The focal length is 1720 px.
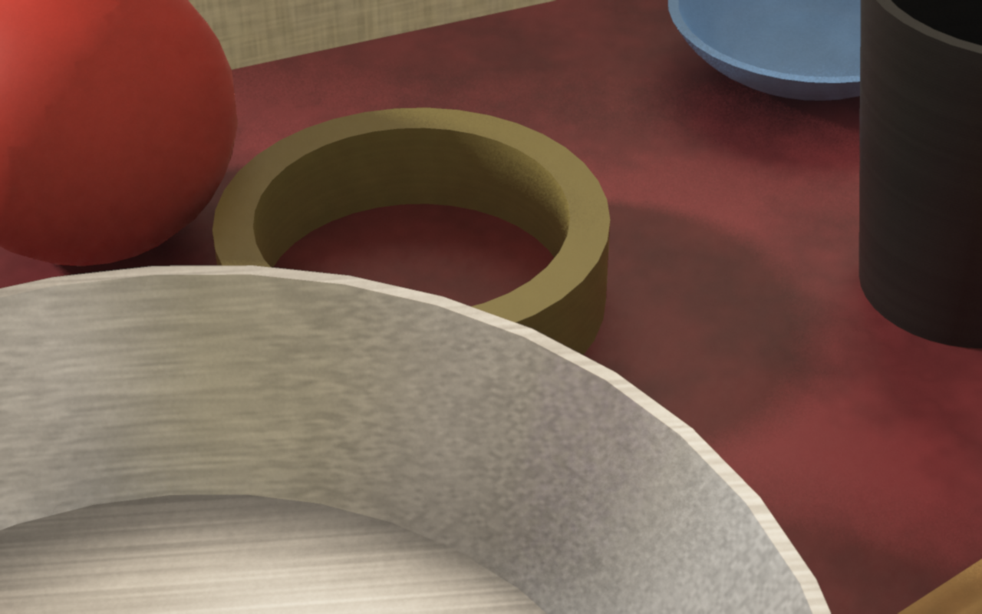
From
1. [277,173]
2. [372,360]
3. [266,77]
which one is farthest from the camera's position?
[266,77]

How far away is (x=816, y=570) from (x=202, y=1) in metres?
0.431

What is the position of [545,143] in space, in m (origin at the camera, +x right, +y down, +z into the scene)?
(0.014, -0.041, 0.437)

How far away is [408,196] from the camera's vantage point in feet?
1.498

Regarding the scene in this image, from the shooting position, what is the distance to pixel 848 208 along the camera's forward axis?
456mm

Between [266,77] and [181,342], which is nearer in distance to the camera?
[181,342]

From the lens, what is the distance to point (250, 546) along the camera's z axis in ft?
1.170

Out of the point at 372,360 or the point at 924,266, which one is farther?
the point at 924,266

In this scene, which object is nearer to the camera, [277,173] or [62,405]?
[62,405]

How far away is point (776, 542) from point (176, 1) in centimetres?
20.6

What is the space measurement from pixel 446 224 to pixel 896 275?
0.117 metres

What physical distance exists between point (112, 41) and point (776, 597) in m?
0.201

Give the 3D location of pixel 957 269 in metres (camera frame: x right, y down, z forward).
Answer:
(0.107, -0.009, 0.395)

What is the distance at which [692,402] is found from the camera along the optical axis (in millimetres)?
397

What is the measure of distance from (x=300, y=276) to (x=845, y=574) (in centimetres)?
12.9

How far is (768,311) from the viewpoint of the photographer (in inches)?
16.65

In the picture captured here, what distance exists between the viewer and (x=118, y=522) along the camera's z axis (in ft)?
1.188

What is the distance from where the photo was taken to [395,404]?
35.8cm

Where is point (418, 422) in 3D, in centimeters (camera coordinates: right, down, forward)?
(-1.5, 2.4, 35.7)

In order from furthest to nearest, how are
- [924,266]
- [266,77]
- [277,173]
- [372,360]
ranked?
[266,77]
[277,173]
[924,266]
[372,360]

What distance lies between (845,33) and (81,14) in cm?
23.6

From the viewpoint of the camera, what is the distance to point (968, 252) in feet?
1.281

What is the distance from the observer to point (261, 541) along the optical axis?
35.8 cm
